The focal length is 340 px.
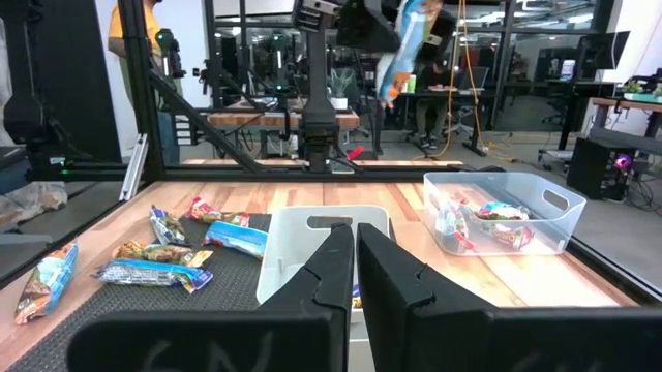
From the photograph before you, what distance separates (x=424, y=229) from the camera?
54.5 cm

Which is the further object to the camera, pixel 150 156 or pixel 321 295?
pixel 150 156

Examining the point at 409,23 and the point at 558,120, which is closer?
the point at 409,23

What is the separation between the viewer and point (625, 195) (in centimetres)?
297.6

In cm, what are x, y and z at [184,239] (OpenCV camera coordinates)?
(-20.4, 7.6, 47.5)

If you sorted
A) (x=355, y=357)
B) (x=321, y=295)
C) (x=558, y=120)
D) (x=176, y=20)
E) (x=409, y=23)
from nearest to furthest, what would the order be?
1. (x=321, y=295)
2. (x=355, y=357)
3. (x=409, y=23)
4. (x=176, y=20)
5. (x=558, y=120)

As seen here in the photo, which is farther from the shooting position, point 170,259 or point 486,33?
point 486,33

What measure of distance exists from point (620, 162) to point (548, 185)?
308.1 cm

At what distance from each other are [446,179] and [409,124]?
3763 mm

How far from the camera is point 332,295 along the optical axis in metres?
0.063

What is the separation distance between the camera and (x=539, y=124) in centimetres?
422.2

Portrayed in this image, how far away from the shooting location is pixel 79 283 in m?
0.395

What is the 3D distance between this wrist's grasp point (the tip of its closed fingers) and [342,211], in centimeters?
31.5

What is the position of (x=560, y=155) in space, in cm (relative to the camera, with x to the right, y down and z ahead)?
(242.8, -31.2, 352.7)

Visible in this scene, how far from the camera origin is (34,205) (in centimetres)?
259.7

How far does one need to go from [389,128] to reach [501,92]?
1.388 meters

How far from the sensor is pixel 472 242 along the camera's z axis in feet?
1.516

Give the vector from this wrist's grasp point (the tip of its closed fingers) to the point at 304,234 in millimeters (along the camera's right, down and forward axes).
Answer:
(-42, 43, 319)

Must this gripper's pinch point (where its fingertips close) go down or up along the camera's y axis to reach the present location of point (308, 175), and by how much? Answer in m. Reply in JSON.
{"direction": "up", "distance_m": 0.041}

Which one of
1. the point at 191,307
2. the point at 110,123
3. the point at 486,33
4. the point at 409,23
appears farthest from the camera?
the point at 486,33

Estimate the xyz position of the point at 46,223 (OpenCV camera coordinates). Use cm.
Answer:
(-203.3, 27.7, 239.7)

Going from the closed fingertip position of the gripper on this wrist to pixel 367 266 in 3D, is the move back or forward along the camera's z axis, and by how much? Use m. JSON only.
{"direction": "back", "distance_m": 0.021}

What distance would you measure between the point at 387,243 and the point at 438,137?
170.49 inches

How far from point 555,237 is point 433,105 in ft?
12.420

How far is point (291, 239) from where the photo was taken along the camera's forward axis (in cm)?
42.5

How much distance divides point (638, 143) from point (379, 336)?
3.831 meters

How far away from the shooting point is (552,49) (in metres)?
3.917
